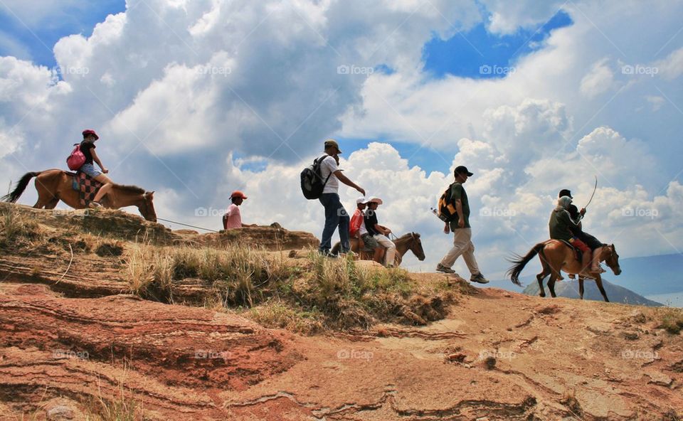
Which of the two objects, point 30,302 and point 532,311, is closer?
point 30,302

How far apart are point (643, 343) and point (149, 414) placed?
7.43 metres

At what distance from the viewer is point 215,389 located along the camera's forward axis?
6207mm

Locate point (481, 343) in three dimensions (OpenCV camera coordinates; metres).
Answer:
(2.08, 1.98, 7.97)

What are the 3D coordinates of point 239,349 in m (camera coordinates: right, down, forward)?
(-1.28, 1.75, 6.71)

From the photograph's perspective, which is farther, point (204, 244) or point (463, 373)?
point (204, 244)

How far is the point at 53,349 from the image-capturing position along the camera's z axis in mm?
6375

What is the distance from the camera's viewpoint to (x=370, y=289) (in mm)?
8734

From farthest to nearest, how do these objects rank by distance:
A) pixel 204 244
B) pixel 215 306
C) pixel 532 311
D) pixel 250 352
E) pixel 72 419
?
pixel 204 244
pixel 532 311
pixel 215 306
pixel 250 352
pixel 72 419

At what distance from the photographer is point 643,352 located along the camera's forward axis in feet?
27.4

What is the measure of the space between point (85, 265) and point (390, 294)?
4.83 m

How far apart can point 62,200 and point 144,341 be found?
29.0ft

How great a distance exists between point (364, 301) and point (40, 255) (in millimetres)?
5099

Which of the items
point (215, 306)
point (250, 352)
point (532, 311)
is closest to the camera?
point (250, 352)

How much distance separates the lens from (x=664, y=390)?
7598 millimetres

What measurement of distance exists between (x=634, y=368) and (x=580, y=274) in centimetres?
700

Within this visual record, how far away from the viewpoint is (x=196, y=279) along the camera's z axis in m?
8.55

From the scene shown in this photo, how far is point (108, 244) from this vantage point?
29.6 ft

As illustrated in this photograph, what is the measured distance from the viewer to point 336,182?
1013 centimetres

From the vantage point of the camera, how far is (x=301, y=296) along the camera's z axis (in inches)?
332

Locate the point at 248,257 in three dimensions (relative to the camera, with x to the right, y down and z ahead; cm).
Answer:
(-156, 78, 898)

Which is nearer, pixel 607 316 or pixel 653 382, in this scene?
pixel 653 382

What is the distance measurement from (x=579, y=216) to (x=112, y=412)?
1289 cm
